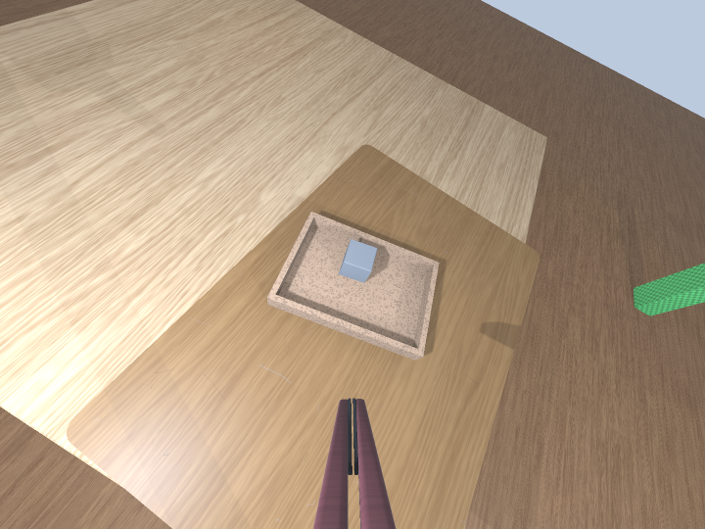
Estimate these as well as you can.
The spot at (437, 397) further away than the spot at (469, 312)? Reply YES or NO. -> NO
What's the depth to the block at pixel (357, 261)? -> Around 377 millimeters.
From this vantage point, how far off is the tray at pixel (353, 301)? -> The depth is 392 millimeters.
From where the camera is, is the spot at (82, 261) the more distant one compared to the spot at (171, 65)? Reply YES or NO. -> NO
Please compare the spot at (396, 462) and the spot at (470, 329) and say which is nearer to the camera. -> The spot at (396, 462) sits closer.
What is the distance between the camera and the spot at (117, 3)? -> The spot at (117, 3) sits about 581 millimeters away.
